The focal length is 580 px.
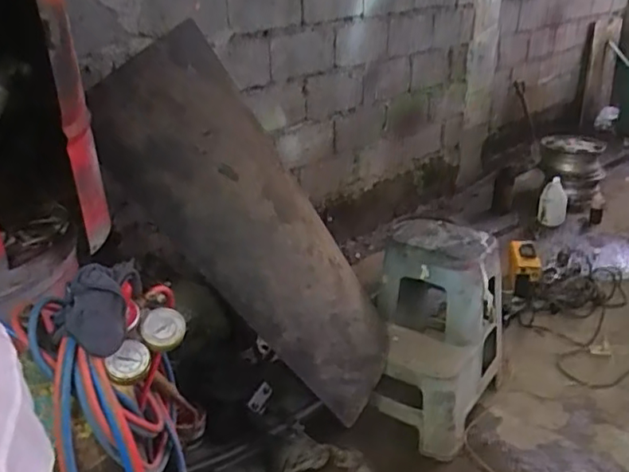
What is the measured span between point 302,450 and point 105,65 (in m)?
1.37

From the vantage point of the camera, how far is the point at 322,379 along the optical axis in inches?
64.50

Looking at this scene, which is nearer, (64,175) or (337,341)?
(64,175)

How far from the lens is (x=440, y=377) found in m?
1.79

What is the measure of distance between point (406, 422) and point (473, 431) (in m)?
0.28

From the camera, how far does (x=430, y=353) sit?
1.86 m

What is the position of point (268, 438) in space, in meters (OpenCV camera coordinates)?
(-0.124, 0.548, 1.573)

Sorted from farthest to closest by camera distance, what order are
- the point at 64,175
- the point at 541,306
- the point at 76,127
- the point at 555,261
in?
the point at 555,261
the point at 541,306
the point at 64,175
the point at 76,127

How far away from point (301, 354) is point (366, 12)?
1.82 metres

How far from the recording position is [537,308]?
2508 mm

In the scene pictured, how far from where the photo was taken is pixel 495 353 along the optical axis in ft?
6.75

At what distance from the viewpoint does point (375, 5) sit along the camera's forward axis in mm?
2754

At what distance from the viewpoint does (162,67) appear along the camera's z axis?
1.42 meters

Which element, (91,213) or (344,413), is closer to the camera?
(91,213)

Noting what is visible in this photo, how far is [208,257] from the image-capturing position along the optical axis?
151.4 centimetres

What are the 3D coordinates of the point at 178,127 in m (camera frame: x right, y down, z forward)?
(-0.344, -0.276, 1.475)

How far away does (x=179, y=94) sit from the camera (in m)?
1.46

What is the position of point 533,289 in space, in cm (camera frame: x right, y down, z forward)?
(95.2, 23.4, 253.3)

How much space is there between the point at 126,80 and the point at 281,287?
65.7cm

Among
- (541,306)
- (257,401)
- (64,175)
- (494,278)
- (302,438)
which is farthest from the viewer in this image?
(541,306)

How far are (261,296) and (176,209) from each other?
321 mm

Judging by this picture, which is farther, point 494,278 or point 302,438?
point 494,278

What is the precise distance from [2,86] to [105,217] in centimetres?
32.6
